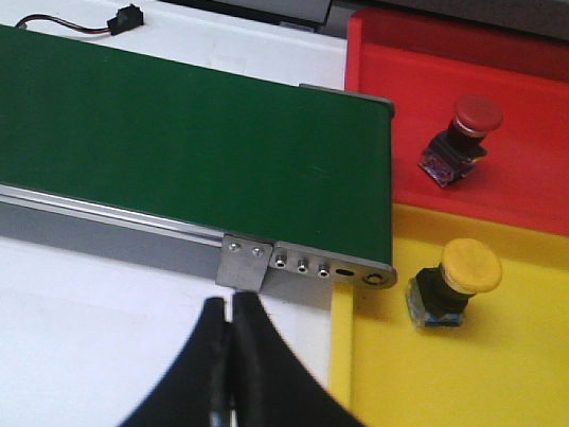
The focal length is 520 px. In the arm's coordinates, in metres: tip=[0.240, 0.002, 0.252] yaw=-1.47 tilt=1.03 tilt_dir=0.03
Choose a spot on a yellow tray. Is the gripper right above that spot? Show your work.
Yellow tray: at (476, 390)
Spot straight below the gripper: below the picture
Offset right in the picture: about 0.188 m
Offset up in the picture: about 0.066 m
Picture right, in the arm's axes = (cos(yaw), sin(yaw)) = (cos(-1.47), sin(-1.47)) = (0.101, -0.995)
Picture up, in the arm's axes = (-sin(yaw), cos(yaw)) = (0.995, 0.101)
Move = offset right * picture right + offset up * picture up = 0.188 * (0.101, -0.995) + 0.066 * (0.995, 0.101) = (0.085, -0.180) m
Goal = tip + move = (0.240, 0.002) + (0.085, -0.180) = (0.325, -0.178) m
Length of the move = sqrt(0.085^2 + (-0.180)^2) = 0.199 m
Lined up (within 0.02 m)? 0.199 >= 0.02, so no
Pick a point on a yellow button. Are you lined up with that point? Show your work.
Yellow button: at (470, 266)
Spot straight below the gripper: below the picture
Offset right in the picture: about 0.166 m
Offset up in the picture: about 0.119 m
Picture right, in the arm's axes = (cos(yaw), sin(yaw)) = (cos(-1.47), sin(-1.47)) = (0.101, -0.995)
Picture up, in the arm's axes = (-sin(yaw), cos(yaw)) = (0.995, 0.101)
Move = offset right * picture right + offset up * picture up = 0.166 * (0.101, -0.995) + 0.119 * (0.995, 0.101) = (0.135, -0.153) m
Goal = tip + move = (0.240, 0.002) + (0.135, -0.153) = (0.375, -0.151) m
Length of the move = sqrt(0.135^2 + (-0.153)^2) = 0.204 m
Lined up (within 0.02 m)? 0.204 >= 0.02, so no
